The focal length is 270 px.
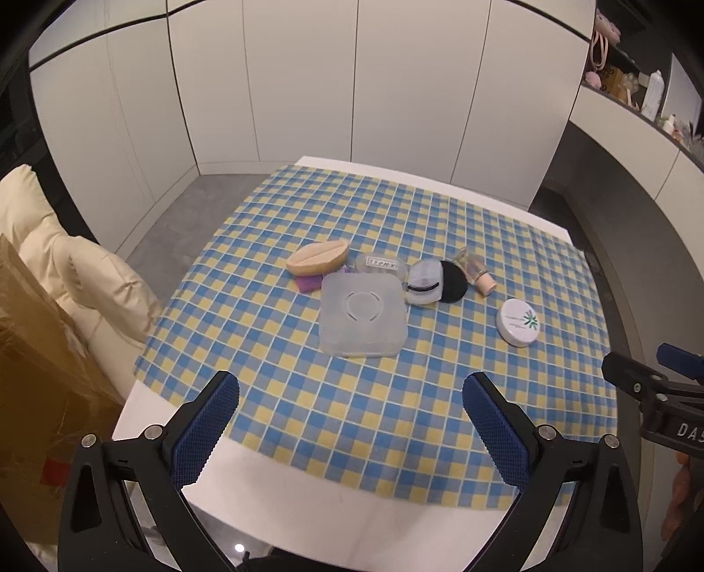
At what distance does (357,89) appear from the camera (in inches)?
33.10

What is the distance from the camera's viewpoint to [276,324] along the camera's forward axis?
263 millimetres

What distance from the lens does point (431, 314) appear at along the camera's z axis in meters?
0.277

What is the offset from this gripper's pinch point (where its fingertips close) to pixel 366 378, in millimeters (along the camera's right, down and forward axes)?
(15, 38, 105)

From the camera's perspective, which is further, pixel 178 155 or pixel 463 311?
pixel 178 155

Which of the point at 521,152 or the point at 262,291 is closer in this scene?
the point at 262,291

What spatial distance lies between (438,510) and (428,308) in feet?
0.666

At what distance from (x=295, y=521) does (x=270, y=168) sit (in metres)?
1.406

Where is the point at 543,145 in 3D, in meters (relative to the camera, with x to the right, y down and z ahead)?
(0.838, -0.661, 0.804)

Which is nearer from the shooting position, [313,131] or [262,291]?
[262,291]

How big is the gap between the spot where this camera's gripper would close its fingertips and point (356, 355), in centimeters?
11.1

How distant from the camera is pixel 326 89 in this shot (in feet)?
2.811

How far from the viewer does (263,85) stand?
2.800ft

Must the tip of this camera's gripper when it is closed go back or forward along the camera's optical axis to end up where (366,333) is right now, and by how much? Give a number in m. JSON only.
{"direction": "forward", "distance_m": 0.103}

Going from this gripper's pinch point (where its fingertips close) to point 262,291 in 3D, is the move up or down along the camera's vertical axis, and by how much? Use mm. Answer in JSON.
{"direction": "up", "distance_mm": 41}

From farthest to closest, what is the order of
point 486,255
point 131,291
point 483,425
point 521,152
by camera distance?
point 521,152 → point 486,255 → point 131,291 → point 483,425

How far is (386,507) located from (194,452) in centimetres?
17.8

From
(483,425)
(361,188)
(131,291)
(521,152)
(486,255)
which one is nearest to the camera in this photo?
(483,425)

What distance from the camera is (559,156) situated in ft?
3.955

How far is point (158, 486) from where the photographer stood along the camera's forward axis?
40 mm

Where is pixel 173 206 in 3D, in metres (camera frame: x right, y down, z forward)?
(-0.922, -0.476, 1.129)

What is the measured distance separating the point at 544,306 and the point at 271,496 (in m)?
0.372

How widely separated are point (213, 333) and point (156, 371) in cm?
7.9

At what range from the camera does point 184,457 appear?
5.9 centimetres

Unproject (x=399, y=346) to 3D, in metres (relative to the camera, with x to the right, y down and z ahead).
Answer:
(0.044, 0.044, 0.236)

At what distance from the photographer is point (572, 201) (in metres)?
1.293

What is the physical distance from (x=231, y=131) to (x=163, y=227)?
57.5 centimetres
